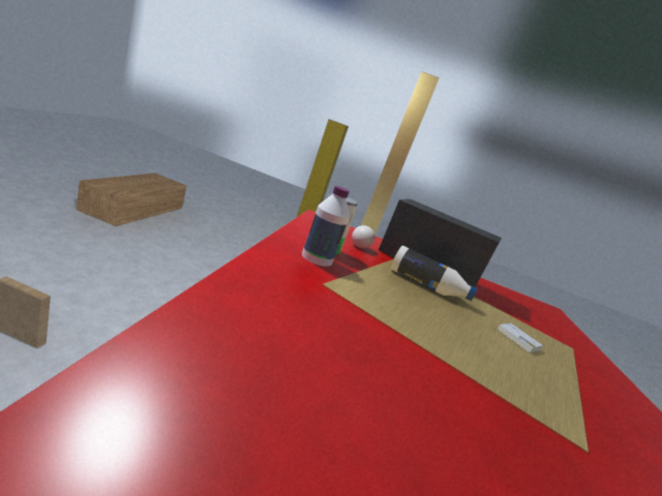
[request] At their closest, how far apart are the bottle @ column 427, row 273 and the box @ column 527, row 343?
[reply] about 2.8 inches
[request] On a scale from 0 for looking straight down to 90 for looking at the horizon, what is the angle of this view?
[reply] about 72°
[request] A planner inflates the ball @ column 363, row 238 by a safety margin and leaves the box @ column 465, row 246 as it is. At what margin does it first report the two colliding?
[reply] about 1.1 inches
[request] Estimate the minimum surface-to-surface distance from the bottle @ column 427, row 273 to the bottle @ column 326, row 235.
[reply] about 5.4 inches
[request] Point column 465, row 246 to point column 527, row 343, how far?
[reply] about 9.7 inches
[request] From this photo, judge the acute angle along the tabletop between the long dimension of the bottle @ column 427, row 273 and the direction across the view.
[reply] about 27°
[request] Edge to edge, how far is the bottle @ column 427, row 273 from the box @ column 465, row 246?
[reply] about 2.0 inches
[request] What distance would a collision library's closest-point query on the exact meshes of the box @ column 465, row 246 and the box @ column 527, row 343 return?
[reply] about 4.7 inches
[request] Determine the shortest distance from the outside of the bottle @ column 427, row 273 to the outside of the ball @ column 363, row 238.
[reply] about 3.1 inches
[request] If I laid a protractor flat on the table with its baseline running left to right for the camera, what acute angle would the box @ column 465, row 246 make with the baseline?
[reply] about 30°
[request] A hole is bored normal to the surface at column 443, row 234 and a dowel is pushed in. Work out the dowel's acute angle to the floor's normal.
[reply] about 90°
